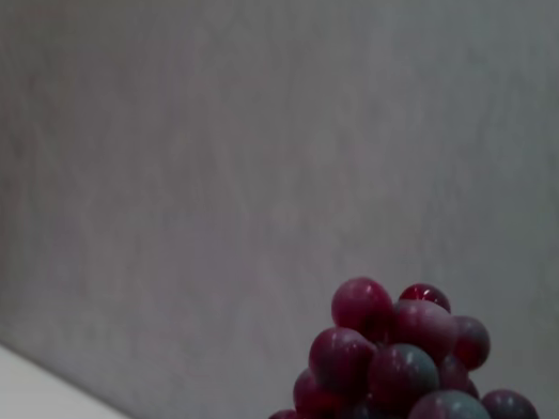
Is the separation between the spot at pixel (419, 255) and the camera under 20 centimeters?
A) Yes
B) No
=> B
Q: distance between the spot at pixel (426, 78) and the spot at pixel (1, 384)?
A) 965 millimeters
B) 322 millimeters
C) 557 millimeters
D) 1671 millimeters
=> C
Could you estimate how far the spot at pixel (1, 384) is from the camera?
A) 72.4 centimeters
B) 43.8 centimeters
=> A
